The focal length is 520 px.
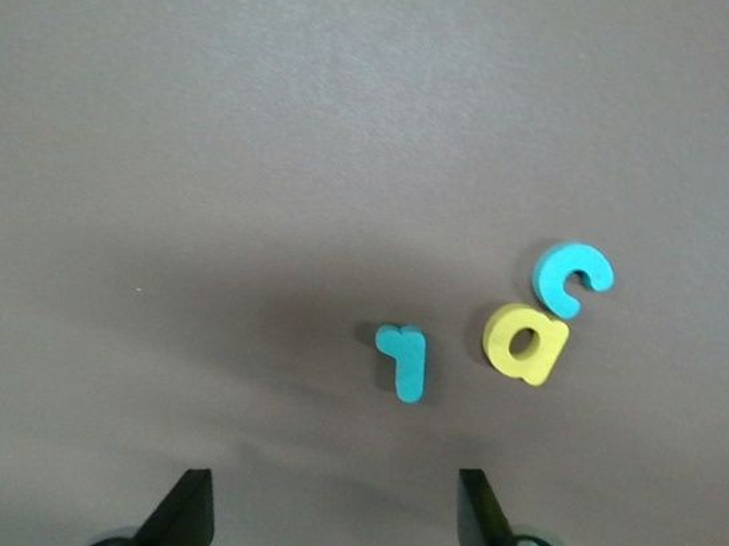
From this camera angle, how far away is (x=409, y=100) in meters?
0.165

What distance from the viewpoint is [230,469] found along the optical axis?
0.184 m

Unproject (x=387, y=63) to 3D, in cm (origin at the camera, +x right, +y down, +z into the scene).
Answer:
(0.7, -6.5, 16.3)

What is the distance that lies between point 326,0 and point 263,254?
8.0cm

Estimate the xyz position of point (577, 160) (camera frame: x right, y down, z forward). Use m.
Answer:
(0.070, -0.037, 0.170)

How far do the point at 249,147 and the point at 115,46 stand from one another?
49 mm

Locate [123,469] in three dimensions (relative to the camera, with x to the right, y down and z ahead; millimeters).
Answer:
(-87, 71, 183)

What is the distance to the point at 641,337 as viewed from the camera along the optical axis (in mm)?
181

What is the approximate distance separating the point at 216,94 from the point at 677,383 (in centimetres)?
18.7

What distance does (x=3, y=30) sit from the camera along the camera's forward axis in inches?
6.21

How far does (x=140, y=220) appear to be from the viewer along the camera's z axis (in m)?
0.168

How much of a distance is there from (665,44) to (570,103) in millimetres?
34

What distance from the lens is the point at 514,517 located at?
0.191m

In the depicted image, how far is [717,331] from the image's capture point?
0.596 feet

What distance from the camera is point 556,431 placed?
7.32 inches

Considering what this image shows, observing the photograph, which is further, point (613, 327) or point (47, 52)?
point (613, 327)

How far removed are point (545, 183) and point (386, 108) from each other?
0.057 m

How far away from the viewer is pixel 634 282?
0.583ft

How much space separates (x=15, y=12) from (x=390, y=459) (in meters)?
0.187
